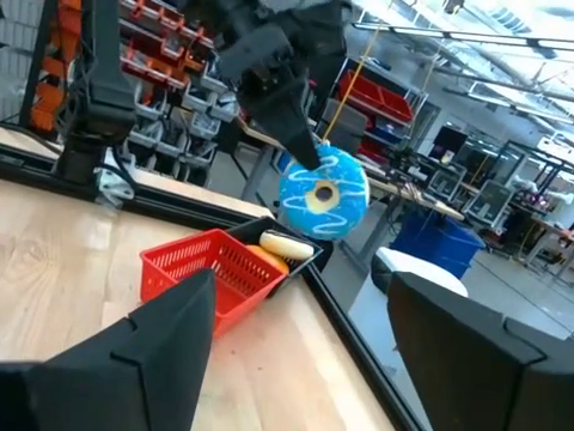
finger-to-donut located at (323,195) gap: 24.6 centimetres
